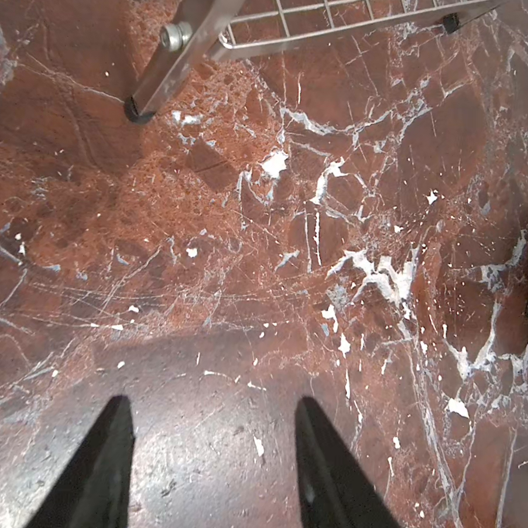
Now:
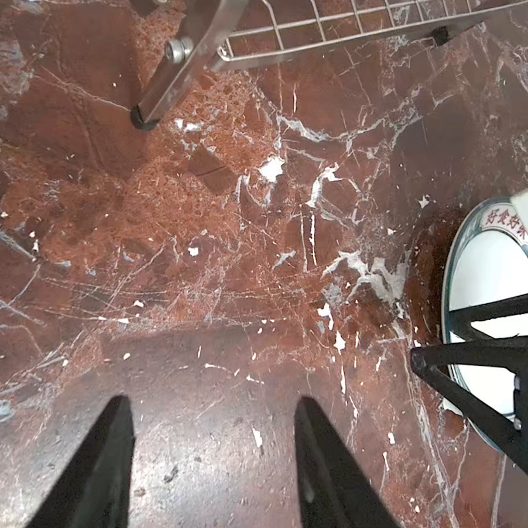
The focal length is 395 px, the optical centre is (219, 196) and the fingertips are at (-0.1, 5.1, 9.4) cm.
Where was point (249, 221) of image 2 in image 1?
[250, 220]
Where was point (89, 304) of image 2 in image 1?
[81, 310]
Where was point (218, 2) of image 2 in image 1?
out of view
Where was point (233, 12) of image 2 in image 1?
out of view
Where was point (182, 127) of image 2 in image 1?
[180, 120]
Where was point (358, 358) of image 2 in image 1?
[363, 361]
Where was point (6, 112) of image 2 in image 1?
out of view
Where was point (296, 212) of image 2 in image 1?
[300, 209]
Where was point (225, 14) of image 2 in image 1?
out of view
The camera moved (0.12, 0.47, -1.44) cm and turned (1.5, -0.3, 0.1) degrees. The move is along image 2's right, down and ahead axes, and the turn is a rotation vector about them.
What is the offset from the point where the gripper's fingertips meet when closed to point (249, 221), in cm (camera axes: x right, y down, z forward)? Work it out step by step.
Match in image 1: (250, 220)
Lens distortion: small
Without the rotation = (250, 220) rotated by (-1.5, 0.3, -0.1) degrees = (252, 230)
Parallax in y = 230 − 221 = 9 px, too small to triangulate
Depth ≈ 25.6 cm
Right of the camera = (x − centre x) × depth / focal length = (249 − 219) × 25.6 / 395 = 1.9 cm
Down from the camera = (y − centre y) × depth / focal length = (221 − 196) × 25.6 / 395 = 1.6 cm
Offset = (right, down, depth) − fingertips = (1.9, 1.6, 25.6) − (-0.1, 5.1, 9.4) = (2.0, -3.5, 16.2) cm
If I closed now, would that point be between the fingertips? no
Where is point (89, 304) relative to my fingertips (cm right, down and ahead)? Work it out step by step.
Match in image 1: (81, 310)
Lens distortion: small
Without the rotation = (81, 310) rotated by (-1.5, 0.3, -0.1) degrees = (82, 321)
Parallax in y = 321 − 304 = 17 px
Pixels from centre = 321 − 196 = 125 px
Depth = (focal length × move down − pixels from centre × move ahead) / parallax = (395 × 0.47 − 125 × (-1.44)) / 17 = (185.65 − (-180)) / 17 = 365.65 / 17 = 21.5 cm
Right of the camera ≈ -7.1 cm
Down from the camera ≈ 5.5 cm
Offset = (right, down, depth) − fingertips = (-7.1, 5.5, 21.5) − (-0.1, 5.1, 9.4) = (-7.0, 0.4, 12.1) cm
If I closed now, would that point be between the fingertips? no
